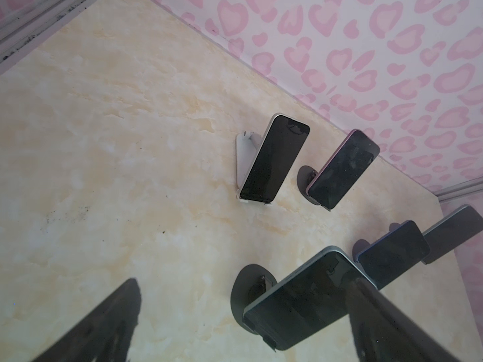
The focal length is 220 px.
**Question:** After mirroring the image top-to-bottom, on which side of the gripper, left or right, would the phone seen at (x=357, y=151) sit?
[A] right [B] left
**Answer:** A

**Question:** If a curtain were drawn across the photo starting from the left edge, would the phone be hidden before the centre is?
[A] yes [B] no
**Answer:** B

